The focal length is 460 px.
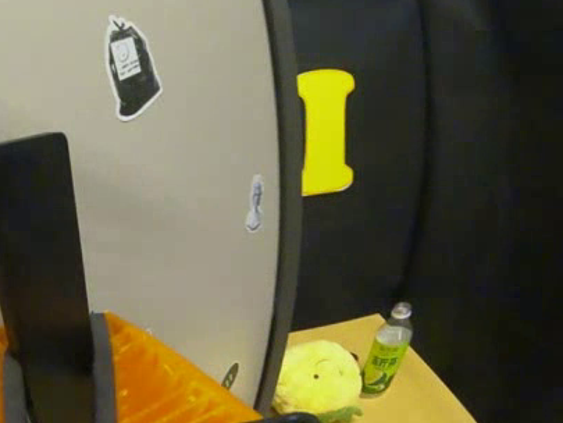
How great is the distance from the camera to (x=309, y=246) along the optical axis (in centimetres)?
105.3

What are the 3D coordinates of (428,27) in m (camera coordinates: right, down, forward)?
(0.394, -0.444, 0.975)

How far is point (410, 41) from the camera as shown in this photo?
3.227ft

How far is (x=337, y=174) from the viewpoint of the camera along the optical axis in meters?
1.02

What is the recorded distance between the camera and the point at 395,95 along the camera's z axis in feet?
3.31

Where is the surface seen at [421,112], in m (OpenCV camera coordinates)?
(0.354, -0.238, 1.045)

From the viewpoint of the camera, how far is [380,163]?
104.6cm

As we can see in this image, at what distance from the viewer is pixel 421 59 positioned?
39.62 inches

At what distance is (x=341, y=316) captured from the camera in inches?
45.86

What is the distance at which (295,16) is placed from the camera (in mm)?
872

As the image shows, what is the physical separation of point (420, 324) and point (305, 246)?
17.89 inches

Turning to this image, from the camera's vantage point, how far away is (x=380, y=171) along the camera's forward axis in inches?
41.45

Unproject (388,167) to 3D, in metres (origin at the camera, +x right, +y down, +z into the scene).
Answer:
(0.257, -0.101, 1.057)
